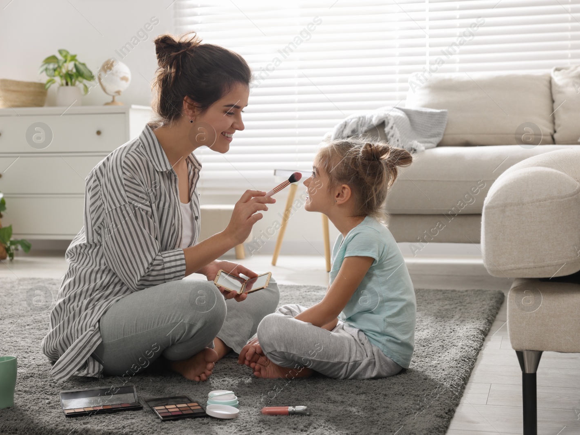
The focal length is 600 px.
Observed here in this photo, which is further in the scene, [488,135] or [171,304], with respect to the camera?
[488,135]

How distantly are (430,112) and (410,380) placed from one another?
1.69 m

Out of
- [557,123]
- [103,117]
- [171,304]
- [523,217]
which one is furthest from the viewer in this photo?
[103,117]

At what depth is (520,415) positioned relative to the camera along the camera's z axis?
1135 mm

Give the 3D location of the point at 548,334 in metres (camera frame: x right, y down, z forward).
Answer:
(0.41, 0.19, 0.97)

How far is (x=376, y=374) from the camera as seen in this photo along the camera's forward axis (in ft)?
4.32

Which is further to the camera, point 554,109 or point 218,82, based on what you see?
point 554,109

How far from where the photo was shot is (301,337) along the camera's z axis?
49.2 inches

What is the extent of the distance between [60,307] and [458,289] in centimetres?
157

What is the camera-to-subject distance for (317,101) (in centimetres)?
357

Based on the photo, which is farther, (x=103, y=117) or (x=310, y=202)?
(x=103, y=117)

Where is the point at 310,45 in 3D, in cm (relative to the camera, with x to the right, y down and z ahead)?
(12, -101, 356)

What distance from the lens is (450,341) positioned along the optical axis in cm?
161

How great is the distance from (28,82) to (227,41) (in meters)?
1.20

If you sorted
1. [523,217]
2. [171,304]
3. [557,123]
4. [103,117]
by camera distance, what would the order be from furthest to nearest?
[103,117] > [557,123] > [171,304] > [523,217]

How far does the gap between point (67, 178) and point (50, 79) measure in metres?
0.70

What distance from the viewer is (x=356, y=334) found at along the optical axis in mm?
1344

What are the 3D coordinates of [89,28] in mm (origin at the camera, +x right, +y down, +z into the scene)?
(-1259, -1185, 3783)

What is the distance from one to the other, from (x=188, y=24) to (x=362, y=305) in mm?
2883

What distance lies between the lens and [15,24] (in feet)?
12.7

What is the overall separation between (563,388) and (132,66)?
3.17m

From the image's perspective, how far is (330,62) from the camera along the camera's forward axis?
3545 millimetres

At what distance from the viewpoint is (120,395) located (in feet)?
3.91
